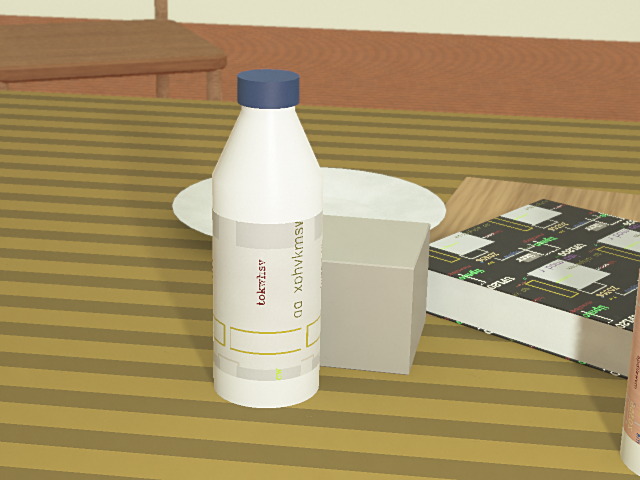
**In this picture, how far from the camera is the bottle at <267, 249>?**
61.4 centimetres

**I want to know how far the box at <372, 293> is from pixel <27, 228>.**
32.8 centimetres

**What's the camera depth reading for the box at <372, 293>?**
67.0 centimetres

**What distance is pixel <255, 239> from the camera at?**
61.3 centimetres

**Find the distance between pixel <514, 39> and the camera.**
511.3 centimetres

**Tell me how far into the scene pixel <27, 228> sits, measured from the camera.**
89.8 centimetres

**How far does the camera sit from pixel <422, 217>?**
89.4 centimetres

